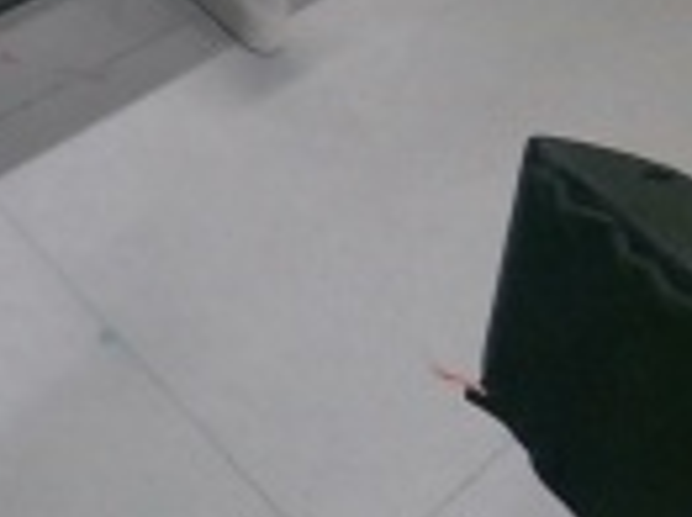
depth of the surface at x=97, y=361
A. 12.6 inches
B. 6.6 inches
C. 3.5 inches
B. 6.6 inches
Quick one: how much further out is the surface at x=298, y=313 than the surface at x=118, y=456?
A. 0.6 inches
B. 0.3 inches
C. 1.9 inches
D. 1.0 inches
D. 1.0 inches
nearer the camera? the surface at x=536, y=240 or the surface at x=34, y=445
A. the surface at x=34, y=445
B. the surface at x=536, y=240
B. the surface at x=536, y=240
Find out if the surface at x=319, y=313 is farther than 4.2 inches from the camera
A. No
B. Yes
B. Yes
